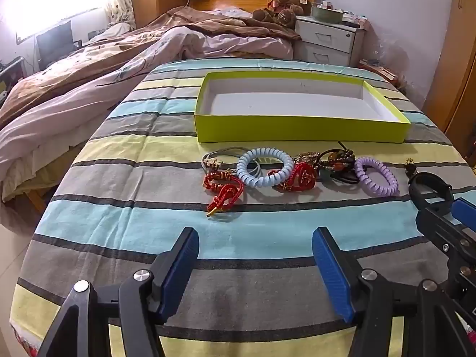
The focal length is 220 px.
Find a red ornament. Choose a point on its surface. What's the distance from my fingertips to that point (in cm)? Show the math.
Where the fingertips would meet: pixel (256, 231), depth ≈ 13.1 cm
Red ornament: pixel (299, 179), depth ≈ 19.2 cm
Forward = object depth − fingertip depth = 19.2 − 13.1 = 6.1 cm
Right of the fingertips ≈ 3.7 cm
Down from the fingertips ≈ -3.0 cm
Total distance = √(forward² + right² + down²) = √(6.1² + 3.7² + (-3.0)²) = 7.7 cm
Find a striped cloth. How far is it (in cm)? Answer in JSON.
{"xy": [133, 220], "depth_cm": 16.1}
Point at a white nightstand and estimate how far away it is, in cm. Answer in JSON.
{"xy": [328, 40], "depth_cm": 113.5}
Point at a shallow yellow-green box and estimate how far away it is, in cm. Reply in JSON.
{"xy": [295, 129], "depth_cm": 23.6}
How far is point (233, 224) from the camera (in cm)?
16.8
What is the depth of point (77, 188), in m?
0.174
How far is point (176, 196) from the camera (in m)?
0.185
